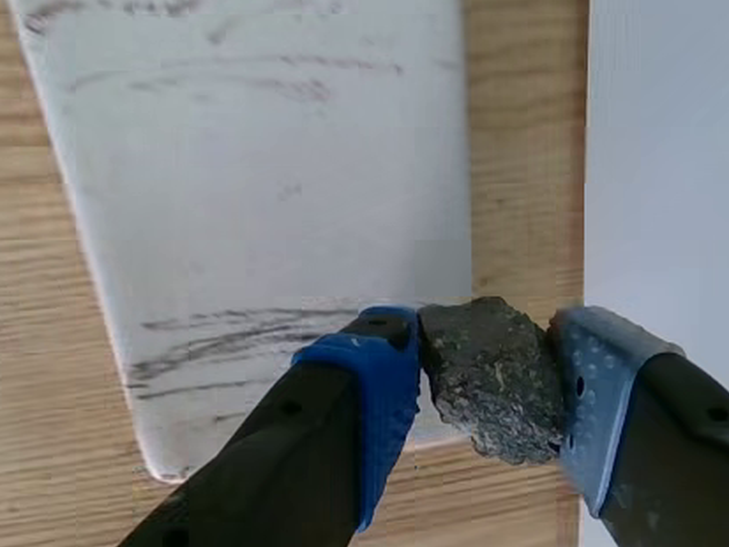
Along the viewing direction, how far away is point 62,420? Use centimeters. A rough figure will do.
13
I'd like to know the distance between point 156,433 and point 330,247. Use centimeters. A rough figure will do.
4
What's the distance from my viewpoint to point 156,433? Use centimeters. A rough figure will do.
12
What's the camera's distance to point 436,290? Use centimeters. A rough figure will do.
12
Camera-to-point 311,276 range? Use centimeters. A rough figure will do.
11
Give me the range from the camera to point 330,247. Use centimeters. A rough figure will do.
11
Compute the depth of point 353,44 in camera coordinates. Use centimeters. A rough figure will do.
10
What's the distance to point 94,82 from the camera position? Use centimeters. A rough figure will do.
10
